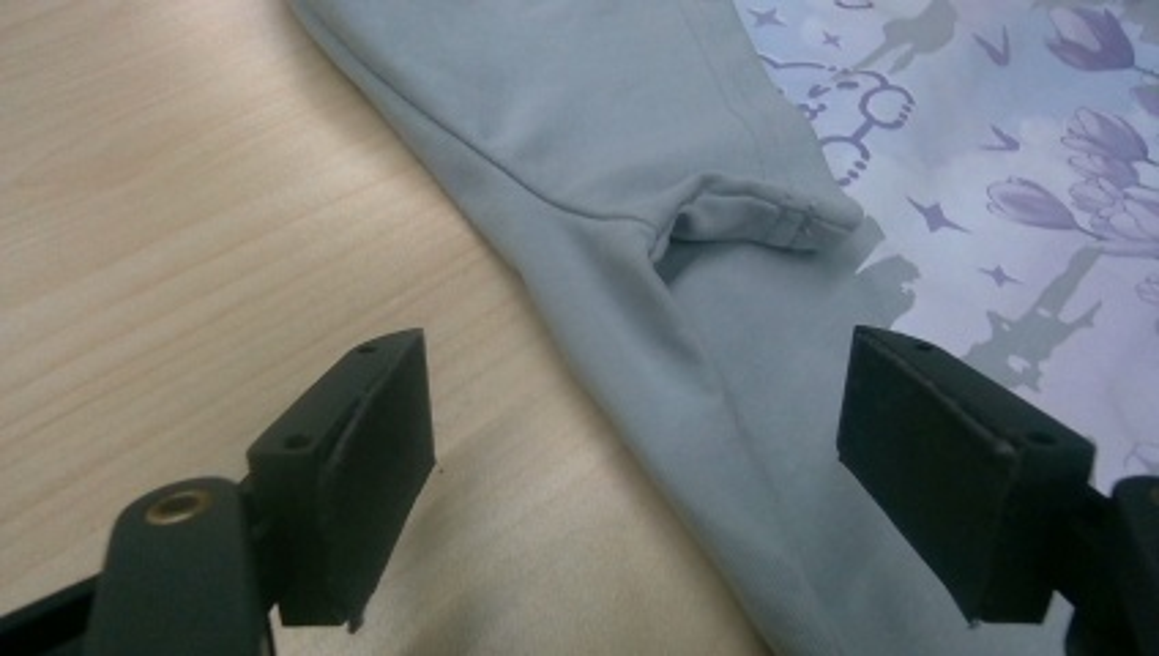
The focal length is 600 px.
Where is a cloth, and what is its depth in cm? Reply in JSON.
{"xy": [594, 116], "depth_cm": 17.6}
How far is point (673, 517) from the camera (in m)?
0.115
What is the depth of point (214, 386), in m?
0.126
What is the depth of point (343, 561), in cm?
6.7
